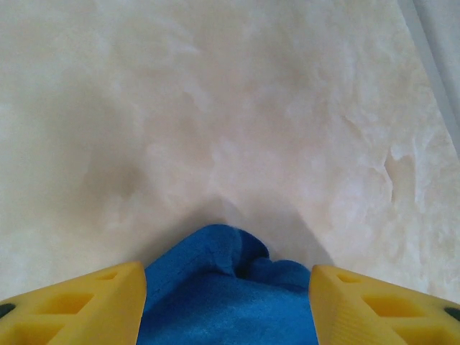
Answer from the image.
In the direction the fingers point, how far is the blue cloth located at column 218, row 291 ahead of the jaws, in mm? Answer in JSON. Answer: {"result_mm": 13}
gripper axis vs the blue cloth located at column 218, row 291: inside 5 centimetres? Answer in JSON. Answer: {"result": true}
